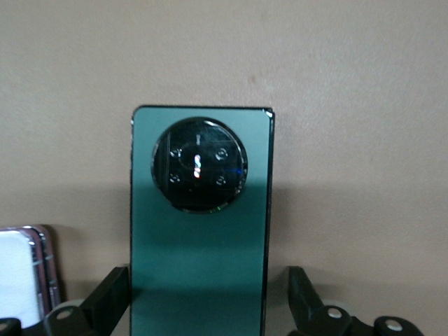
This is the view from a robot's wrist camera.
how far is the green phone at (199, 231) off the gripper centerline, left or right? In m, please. 0.003 metres to the left.
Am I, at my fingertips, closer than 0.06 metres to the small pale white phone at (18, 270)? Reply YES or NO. NO.
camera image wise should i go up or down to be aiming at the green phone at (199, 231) Up.
